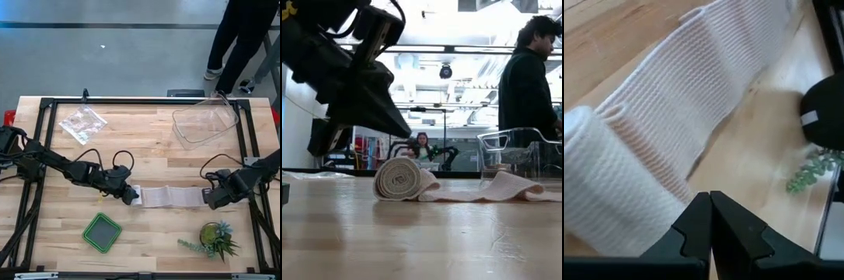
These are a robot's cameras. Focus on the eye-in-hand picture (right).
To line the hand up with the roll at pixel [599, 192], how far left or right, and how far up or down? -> 4.5 cm to the left and 0.1 cm up should do it.
